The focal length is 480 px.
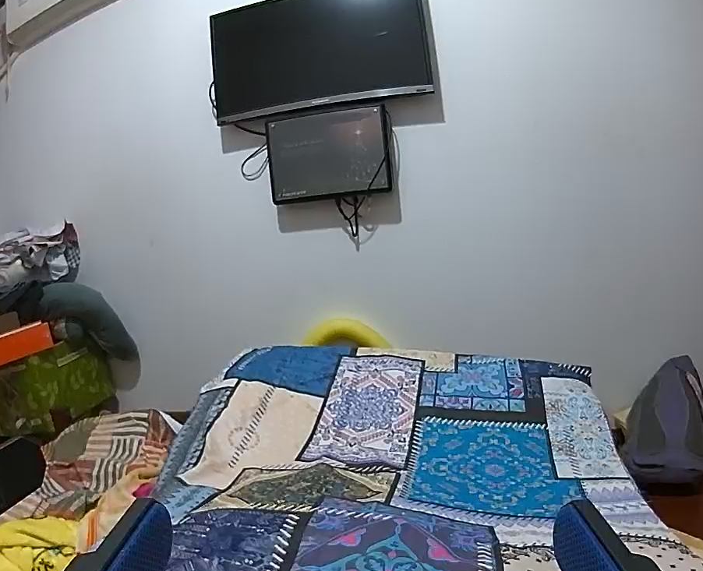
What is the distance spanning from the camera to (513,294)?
1.542 m

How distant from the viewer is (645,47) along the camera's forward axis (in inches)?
51.37

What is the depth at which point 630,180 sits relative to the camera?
139.8 cm

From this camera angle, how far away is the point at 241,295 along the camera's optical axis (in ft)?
5.657

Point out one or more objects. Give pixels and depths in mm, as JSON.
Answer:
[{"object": "cluttered green box", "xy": [39, 374], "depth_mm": 1431}, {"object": "dark bag", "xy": [670, 428], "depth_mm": 1234}]

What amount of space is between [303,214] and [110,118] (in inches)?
36.93

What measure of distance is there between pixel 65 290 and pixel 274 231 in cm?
82.4

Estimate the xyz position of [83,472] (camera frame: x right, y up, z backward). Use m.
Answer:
(-0.667, -0.431, -0.988)

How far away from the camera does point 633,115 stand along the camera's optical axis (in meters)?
1.360

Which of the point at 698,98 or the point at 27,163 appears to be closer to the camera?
the point at 698,98

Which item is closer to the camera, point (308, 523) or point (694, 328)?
point (308, 523)

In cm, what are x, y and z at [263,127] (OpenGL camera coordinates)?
(-30.5, 56.2, -161.1)

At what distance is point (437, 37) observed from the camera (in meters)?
1.451

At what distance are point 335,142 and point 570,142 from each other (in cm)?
75.8

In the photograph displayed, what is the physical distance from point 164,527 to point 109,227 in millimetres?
1949

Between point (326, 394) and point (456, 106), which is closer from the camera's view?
point (326, 394)

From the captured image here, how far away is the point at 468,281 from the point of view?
5.138 feet

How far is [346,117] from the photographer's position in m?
1.478
